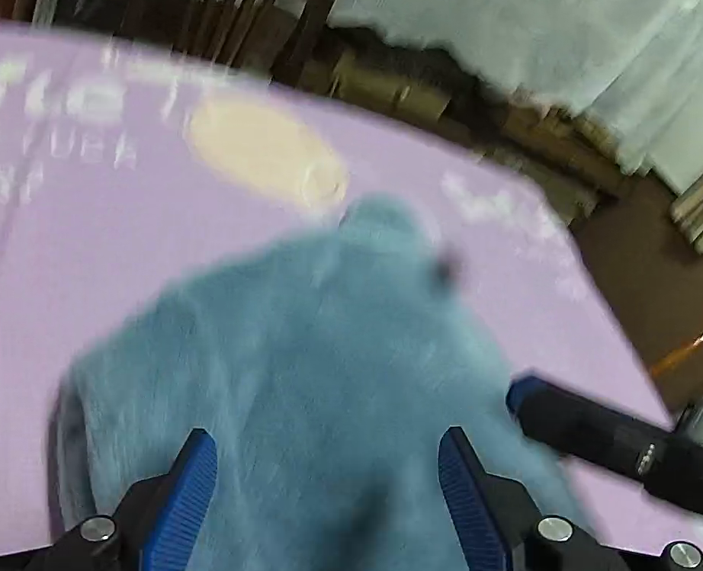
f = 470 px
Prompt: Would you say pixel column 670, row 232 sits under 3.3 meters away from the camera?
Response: Yes

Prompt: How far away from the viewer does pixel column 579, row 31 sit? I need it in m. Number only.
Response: 1.051

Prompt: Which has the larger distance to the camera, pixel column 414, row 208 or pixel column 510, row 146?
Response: pixel column 510, row 146

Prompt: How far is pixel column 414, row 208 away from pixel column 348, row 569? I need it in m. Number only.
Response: 0.384

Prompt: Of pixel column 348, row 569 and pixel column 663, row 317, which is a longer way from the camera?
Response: pixel column 663, row 317

